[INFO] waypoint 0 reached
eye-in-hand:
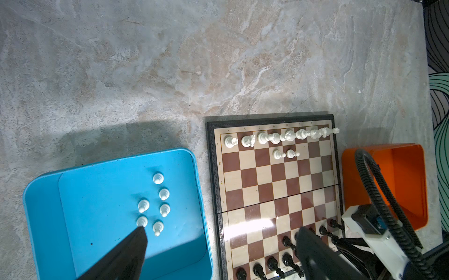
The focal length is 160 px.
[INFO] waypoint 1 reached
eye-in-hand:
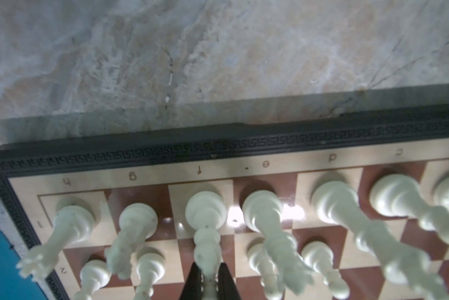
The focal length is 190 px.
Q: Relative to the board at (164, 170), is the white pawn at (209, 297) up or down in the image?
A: down
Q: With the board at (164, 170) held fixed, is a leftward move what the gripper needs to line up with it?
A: yes
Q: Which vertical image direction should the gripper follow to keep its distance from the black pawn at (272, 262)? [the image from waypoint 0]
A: up
